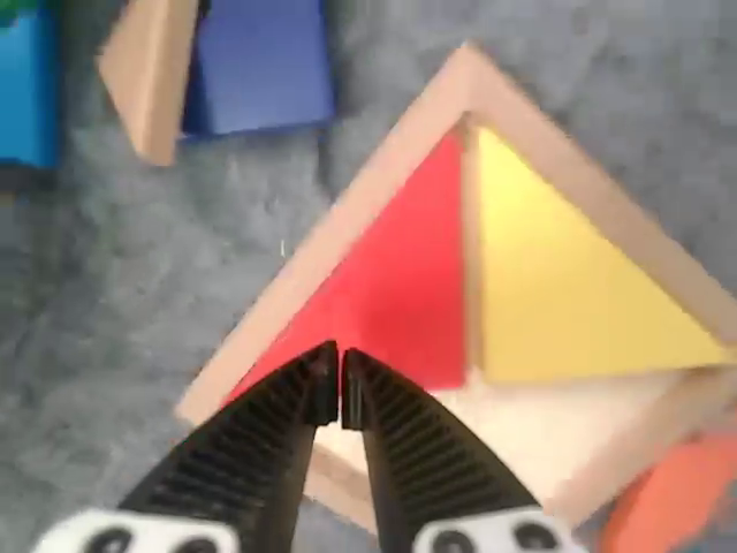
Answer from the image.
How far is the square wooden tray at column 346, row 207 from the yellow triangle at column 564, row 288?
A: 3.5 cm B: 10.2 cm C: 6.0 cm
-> C
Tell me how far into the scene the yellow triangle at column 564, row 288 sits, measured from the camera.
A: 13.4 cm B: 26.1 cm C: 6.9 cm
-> A
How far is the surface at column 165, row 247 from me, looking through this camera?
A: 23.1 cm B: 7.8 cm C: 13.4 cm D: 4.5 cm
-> C
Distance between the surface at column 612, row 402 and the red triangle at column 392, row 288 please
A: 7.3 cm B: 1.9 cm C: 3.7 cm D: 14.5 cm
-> A
